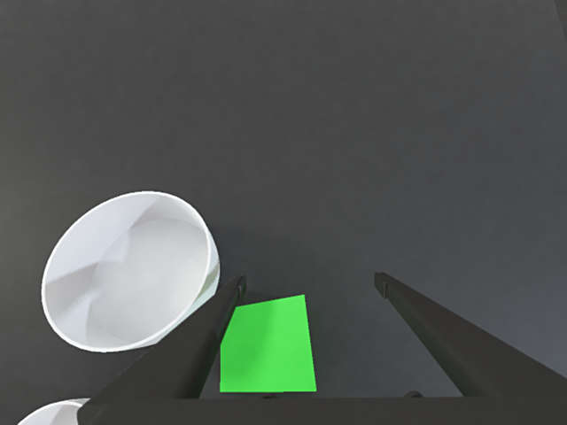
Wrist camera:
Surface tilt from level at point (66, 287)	87°
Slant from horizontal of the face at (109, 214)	88°
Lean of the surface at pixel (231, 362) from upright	59°
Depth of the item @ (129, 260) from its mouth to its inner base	4.1 centimetres
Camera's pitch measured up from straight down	26°
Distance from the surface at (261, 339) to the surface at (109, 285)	13.5 centimetres
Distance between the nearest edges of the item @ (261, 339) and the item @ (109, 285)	1.1 centimetres
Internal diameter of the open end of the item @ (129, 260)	10.9 centimetres
